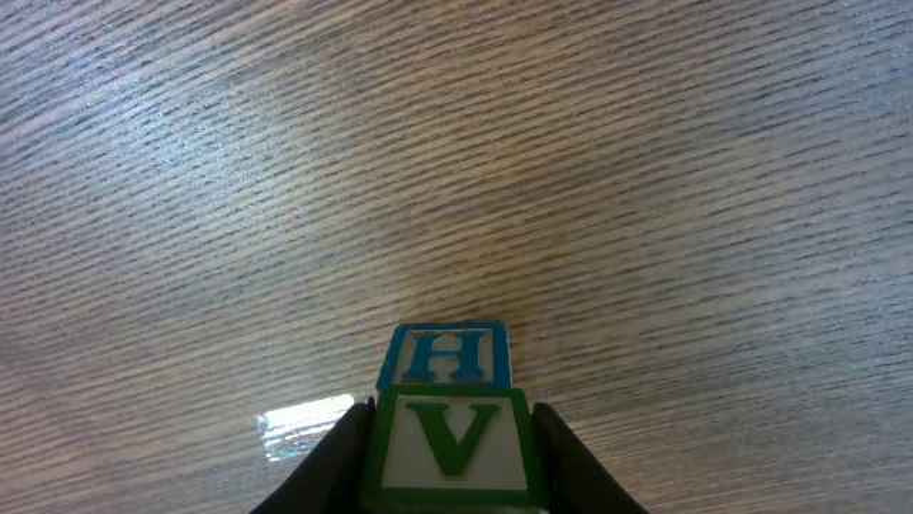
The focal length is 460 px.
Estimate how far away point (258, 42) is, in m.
0.103
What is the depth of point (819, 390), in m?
0.129
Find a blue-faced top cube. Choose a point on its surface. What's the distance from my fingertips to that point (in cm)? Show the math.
Where the fingertips would meet: at (451, 425), depth ≈ 9.5 cm
Blue-faced top cube: at (442, 354), depth ≈ 10.9 cm
Forward = object depth − fingertip depth = 10.9 − 9.5 = 1.4 cm
Right of the fingertips ≈ -0.2 cm
Down from the fingertips ≈ -1.2 cm
Straight-line distance = √(forward² + right² + down²) = √(1.4² + (-0.2)² + (-1.2)²) = 1.9 cm
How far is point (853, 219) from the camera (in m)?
0.111
